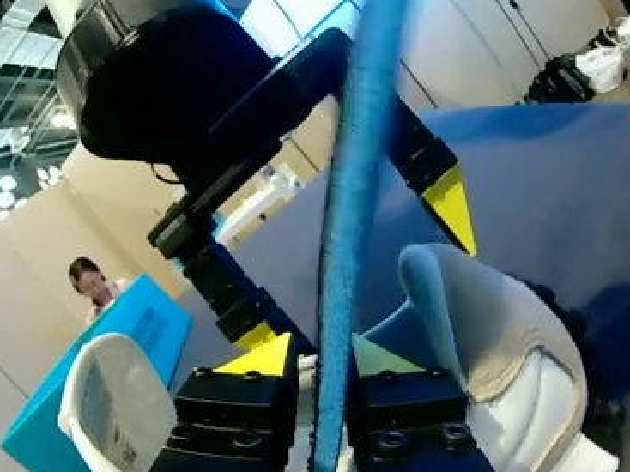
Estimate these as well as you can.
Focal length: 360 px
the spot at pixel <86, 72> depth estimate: 3.2 in
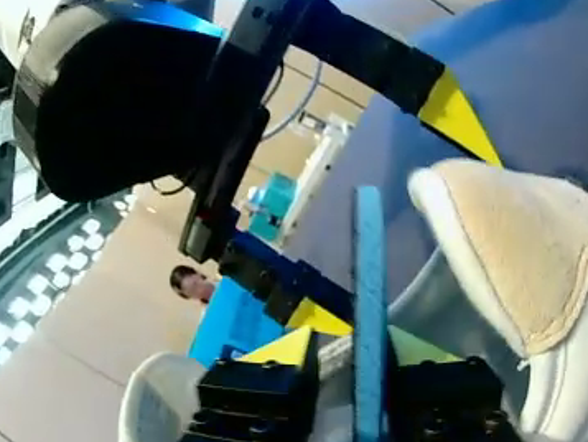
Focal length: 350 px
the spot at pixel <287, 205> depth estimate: 75.4 in
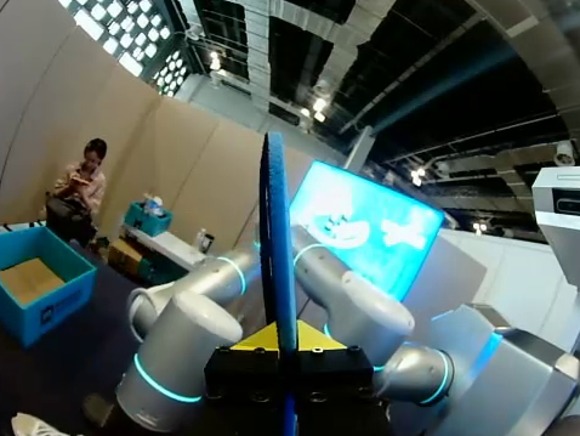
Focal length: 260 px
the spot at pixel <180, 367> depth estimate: 8.9 in
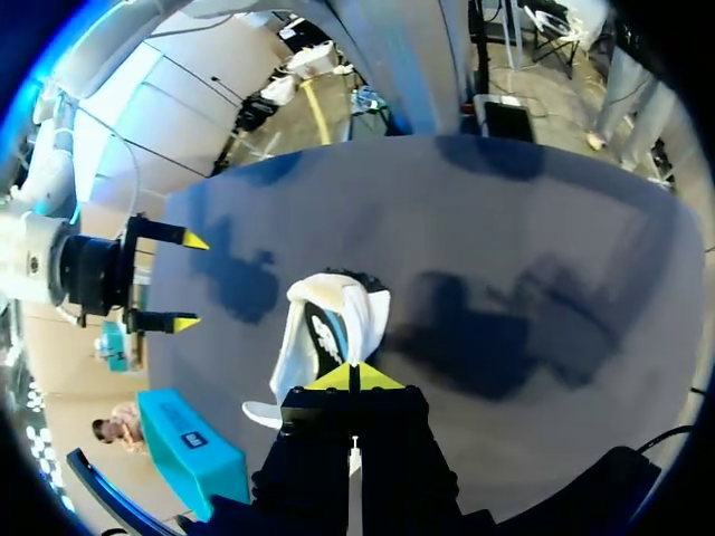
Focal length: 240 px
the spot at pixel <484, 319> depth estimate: 9.7 in
